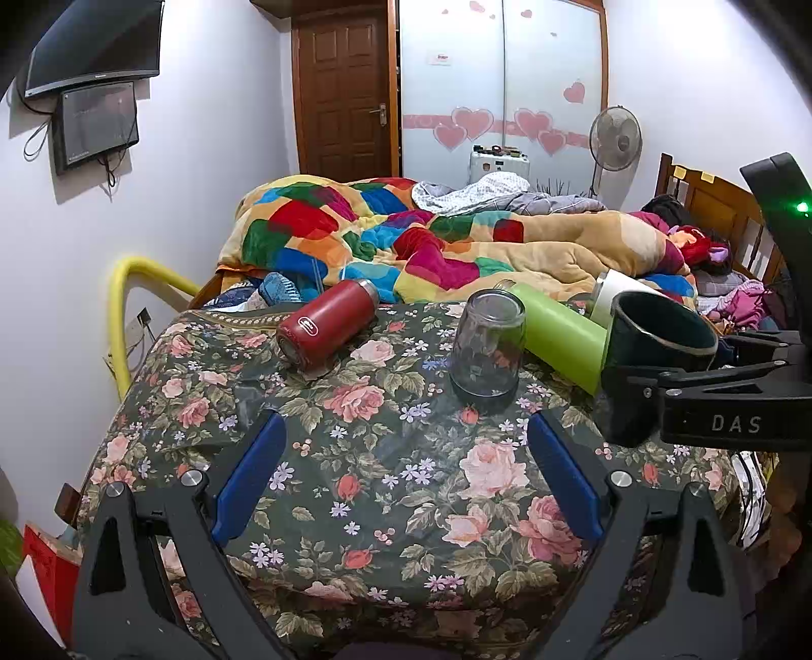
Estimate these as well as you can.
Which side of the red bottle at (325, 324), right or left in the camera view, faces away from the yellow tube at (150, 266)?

right

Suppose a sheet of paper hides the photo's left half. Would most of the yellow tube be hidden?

yes

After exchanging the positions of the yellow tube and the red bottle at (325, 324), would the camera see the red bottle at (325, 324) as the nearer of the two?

no

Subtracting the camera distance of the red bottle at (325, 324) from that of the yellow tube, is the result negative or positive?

positive

